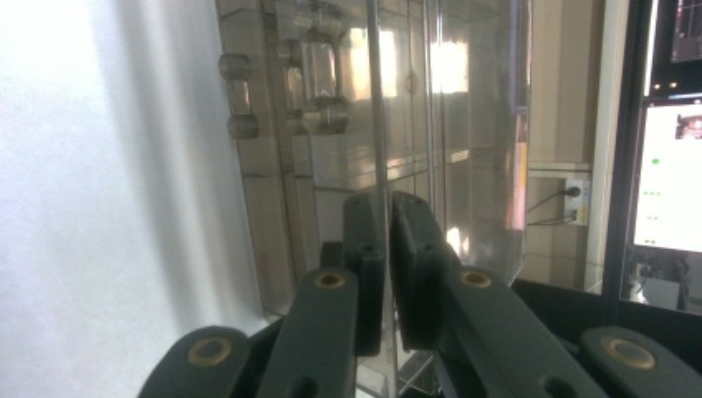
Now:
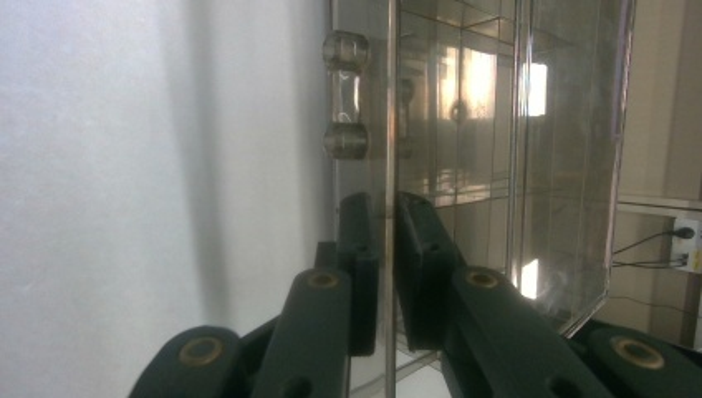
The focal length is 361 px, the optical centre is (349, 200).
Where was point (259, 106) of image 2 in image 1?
[120, 80]
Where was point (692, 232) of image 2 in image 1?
[579, 191]
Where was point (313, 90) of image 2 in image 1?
[195, 59]
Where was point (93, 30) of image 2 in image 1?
out of view
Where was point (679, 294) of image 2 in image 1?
[572, 245]
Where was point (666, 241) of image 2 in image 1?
[560, 200]
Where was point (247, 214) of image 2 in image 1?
[120, 217]
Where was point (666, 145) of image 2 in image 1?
[555, 115]
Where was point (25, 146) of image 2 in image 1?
out of view
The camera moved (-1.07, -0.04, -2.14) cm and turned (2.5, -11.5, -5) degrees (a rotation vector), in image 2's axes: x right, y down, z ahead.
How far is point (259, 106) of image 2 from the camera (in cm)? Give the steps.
Same point in image 1: (120, 80)
Lens distortion: small
Corrected for the turn = (120, 80) rotated by (-2.5, 11.5, 5) degrees = (222, 93)
Parallax in x = 222 - 259 = -37 px
Pixels from centre = 222 - 349 = -127 px
Depth = (focal length * move right - pixels from centre * move ahead) / parallax = (361 * (-1.07) - (-127) * (-2.14)) / (-37) = (-386.27 - 271.78) / (-37) = -658.05 / (-37) = 17.8 cm
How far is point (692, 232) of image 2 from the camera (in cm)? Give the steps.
Same point in image 1: (579, 191)
Lens distortion: small
Corrected for the turn = (579, 191) rotated by (-2.5, 11.5, 5) degrees = (697, 234)
Parallax in x = 697 - 692 = 5 px, too small to triangulate
Depth by eye ~ 96.4 cm
